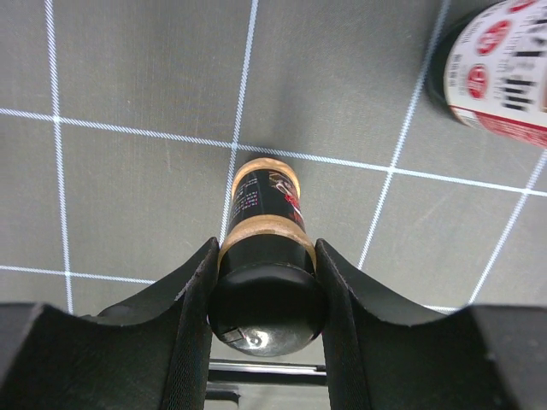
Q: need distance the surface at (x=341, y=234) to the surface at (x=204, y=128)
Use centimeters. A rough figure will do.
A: Best guess: 12 cm.
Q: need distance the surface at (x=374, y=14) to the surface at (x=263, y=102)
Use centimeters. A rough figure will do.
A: Best guess: 8 cm.
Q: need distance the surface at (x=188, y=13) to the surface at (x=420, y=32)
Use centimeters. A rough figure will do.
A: Best guess: 13 cm.
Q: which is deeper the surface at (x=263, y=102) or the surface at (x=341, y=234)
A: That would be the surface at (x=341, y=234).
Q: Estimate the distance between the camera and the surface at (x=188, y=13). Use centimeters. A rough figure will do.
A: I'd say 18 cm.
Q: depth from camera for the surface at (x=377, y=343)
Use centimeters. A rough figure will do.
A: The depth is 6 cm.
